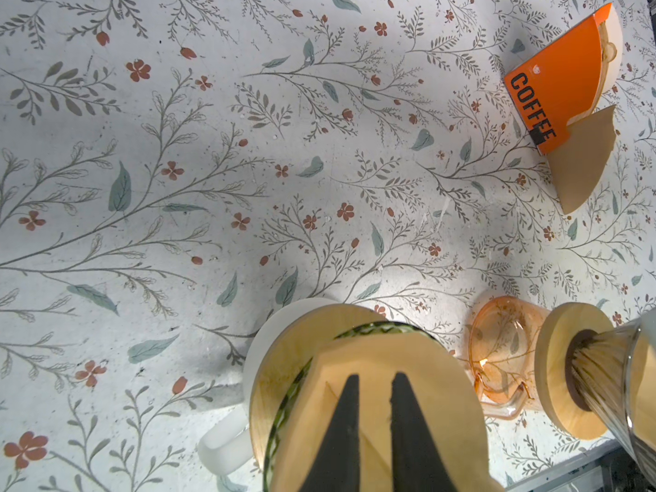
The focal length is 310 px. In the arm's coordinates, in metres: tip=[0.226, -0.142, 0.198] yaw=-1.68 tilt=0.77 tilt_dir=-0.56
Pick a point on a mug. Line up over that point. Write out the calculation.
Mug: pixel (224, 446)
Spot straight below the gripper: (311, 347)
Offset right in the picture ≈ -0.039 m
Offset up in the picture ≈ -0.055 m
Picture right, in the arm's axes = (cos(yaw), sin(yaw)) = (cos(-1.68), sin(-1.68)) = (-0.109, -0.994)
Picture up, in the arm's axes = (-sin(yaw), cos(yaw)) = (0.994, -0.109)
Move = offset right × picture right + offset up × picture up = -0.039 × (-0.109, -0.994) + (-0.055) × (0.994, -0.109) = (-0.050, 0.045) m
New position = tip + move = (0.226, -0.142) + (-0.050, 0.045) = (0.176, -0.097) m
Length of the move = √((-0.050)² + 0.045²) = 0.067 m
Already lined up (within 0.02 m)? 0.067 ≥ 0.02, so no
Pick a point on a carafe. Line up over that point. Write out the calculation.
Carafe: pixel (498, 350)
Spot straight below the gripper: (311, 347)
Offset right in the picture ≈ 0.228 m
Offset up in the picture ≈ -0.033 m
Picture right, in the arm's axes = (cos(yaw), sin(yaw)) = (cos(-1.68), sin(-1.68)) = (-0.109, -0.994)
Picture up, in the arm's axes = (-sin(yaw), cos(yaw)) = (0.994, -0.109)
Move = offset right × picture right + offset up × picture up = 0.228 × (-0.109, -0.994) + (-0.033) × (0.994, -0.109) = (-0.058, -0.223) m
New position = tip + move = (0.226, -0.142) + (-0.058, -0.223) = (0.168, -0.365) m
Length of the move = √((-0.058)² + (-0.223)²) = 0.230 m
Already lined up (within 0.02 m)? 0.230 ≥ 0.02, so no
